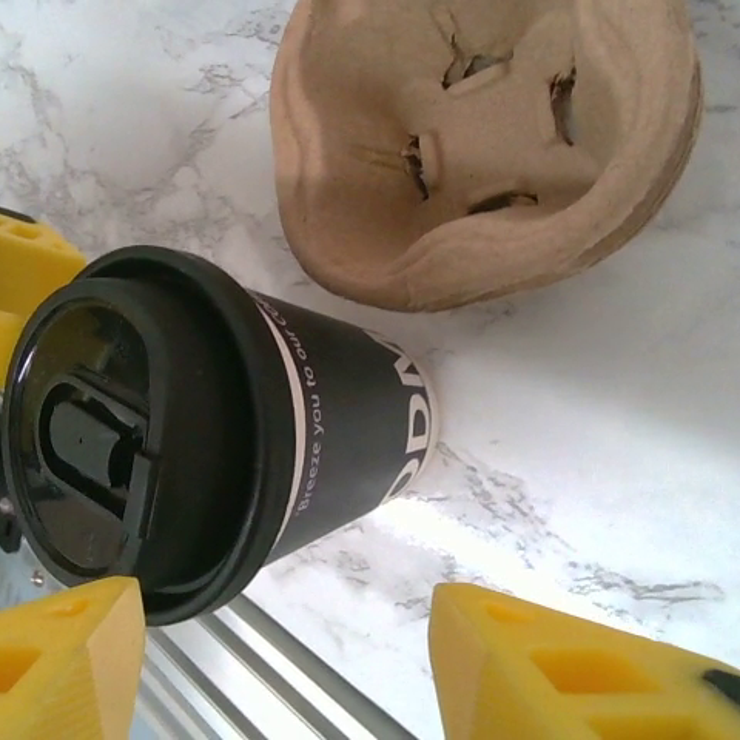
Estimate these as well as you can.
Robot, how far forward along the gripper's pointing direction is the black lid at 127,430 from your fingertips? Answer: About 3.6 cm
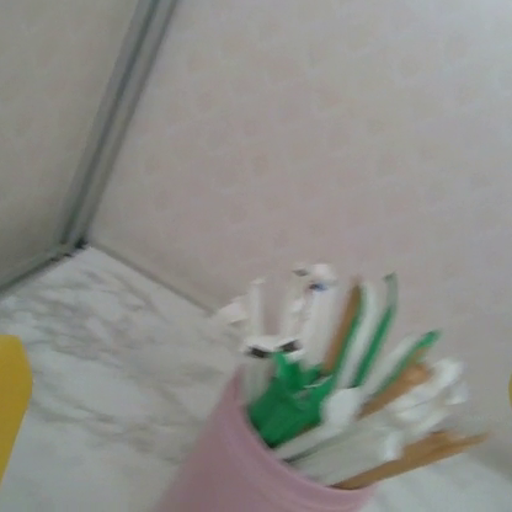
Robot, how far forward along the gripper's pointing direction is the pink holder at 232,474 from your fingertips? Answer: About 8.5 cm
